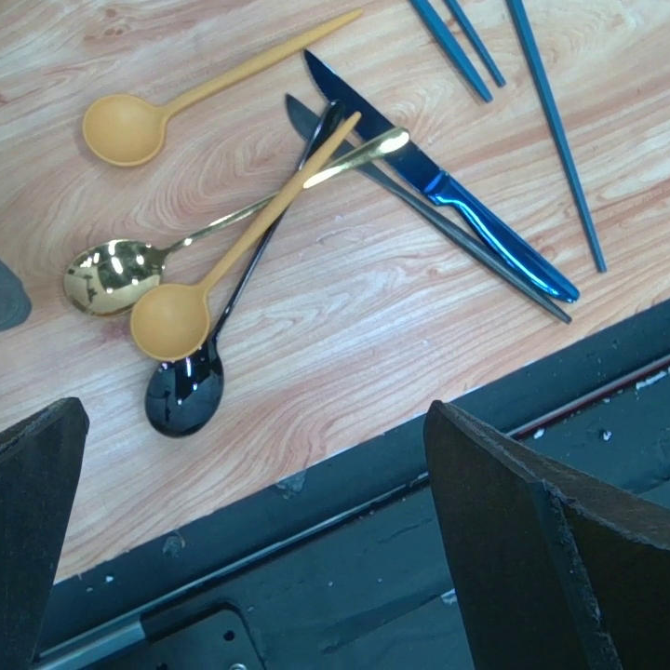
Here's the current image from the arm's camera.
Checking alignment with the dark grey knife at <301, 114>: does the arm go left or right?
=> Right
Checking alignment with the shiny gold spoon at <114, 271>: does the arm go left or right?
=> Left
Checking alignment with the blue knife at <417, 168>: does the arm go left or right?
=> Right
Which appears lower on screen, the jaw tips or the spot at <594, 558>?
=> The spot at <594, 558>
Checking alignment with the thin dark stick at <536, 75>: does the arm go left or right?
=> Right
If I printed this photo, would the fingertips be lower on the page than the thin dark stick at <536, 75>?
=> Yes
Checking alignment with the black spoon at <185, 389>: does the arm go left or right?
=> Left
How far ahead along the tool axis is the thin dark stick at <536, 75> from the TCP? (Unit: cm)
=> 27.3 cm
